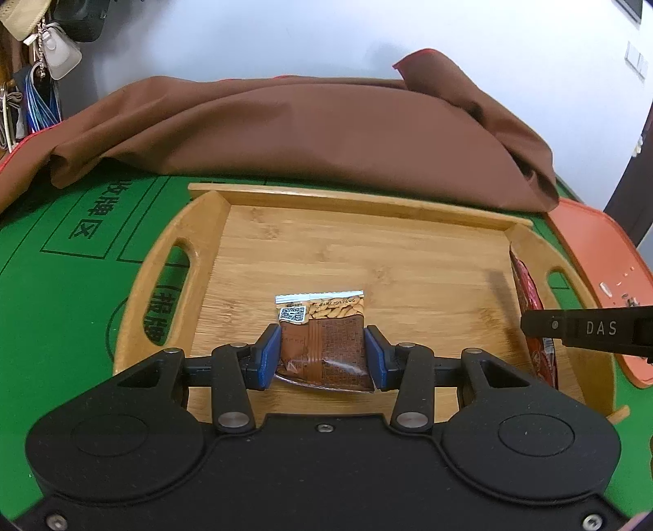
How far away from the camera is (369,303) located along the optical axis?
0.703 feet

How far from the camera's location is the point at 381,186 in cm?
32.8

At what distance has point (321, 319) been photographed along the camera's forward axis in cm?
16.0

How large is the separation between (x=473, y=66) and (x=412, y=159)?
24.91 inches

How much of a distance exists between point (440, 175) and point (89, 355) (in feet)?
1.276

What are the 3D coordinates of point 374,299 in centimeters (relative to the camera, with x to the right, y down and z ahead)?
(3.5, 3.0, 21.7)

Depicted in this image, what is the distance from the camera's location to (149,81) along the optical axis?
1.066ft

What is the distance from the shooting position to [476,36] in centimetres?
60.4

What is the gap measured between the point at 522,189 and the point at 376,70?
21.79 inches

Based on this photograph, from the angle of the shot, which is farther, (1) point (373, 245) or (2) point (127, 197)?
(2) point (127, 197)

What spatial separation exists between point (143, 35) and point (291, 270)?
884 millimetres

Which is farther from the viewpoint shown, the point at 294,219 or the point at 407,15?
the point at 407,15

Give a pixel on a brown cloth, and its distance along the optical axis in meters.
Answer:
(309,135), 0.312 meters

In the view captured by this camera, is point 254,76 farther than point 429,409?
Yes

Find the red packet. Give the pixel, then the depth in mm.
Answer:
[530,297], 188 mm

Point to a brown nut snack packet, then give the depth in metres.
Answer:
(322, 339), 0.149 metres

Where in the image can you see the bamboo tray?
[367, 241]

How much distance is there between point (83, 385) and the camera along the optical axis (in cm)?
14.2

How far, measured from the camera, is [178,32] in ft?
1.942

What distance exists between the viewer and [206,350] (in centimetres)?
17.0

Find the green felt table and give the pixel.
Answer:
(61, 294)

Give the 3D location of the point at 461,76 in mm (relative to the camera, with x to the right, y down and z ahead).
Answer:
(258, -341, 461)
